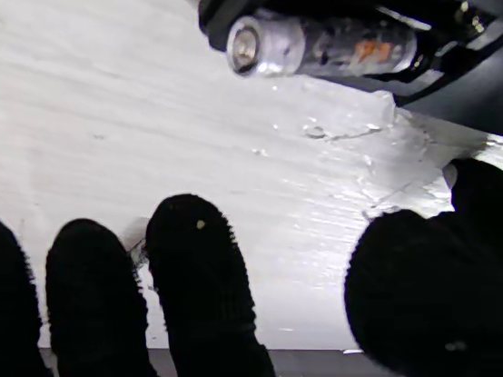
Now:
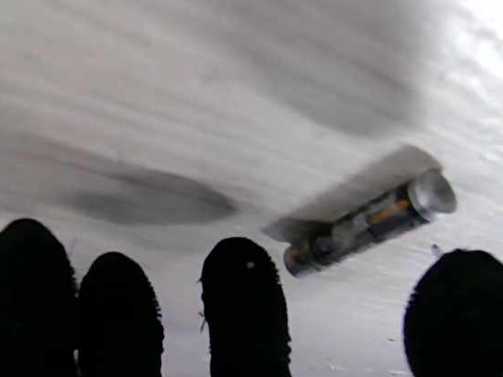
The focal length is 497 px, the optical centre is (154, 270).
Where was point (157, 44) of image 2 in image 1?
[5, 197]
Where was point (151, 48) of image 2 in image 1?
[3, 198]
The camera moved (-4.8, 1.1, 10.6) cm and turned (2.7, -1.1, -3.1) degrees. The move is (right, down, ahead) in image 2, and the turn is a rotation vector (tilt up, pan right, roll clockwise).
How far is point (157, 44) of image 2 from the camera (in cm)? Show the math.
In image 1: (5, 197)
Lens distortion: small
Without the rotation = (5, 197) rotated by (-2.7, 1.1, 3.1) degrees = (20, 214)
Disparity in y = 214 - 44 = 170 px
Pixels from centre = 214 - 270 = -56 px
Depth = (focal length * move down - pixels from centre * move ahead) / disparity = (497 * 1.1 - (-56) * 10.6) / 170 = (546.7 - (-593.6)) / 170 = 1140.3 / 170 = 6.7 cm
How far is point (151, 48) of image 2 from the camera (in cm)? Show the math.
In image 1: (3, 198)
Lens distortion: small
Without the rotation = (3, 198) rotated by (-2.7, 1.1, 3.1) degrees = (18, 214)
Disparity in y = 214 - 48 = 166 px
Pixels from centre = 214 - 270 = -56 px
Depth = (focal length * move down - pixels from centre * move ahead) / disparity = (497 * 1.1 - (-56) * 10.6) / 166 = (546.7 - (-593.6)) / 166 = 1140.3 / 166 = 6.9 cm
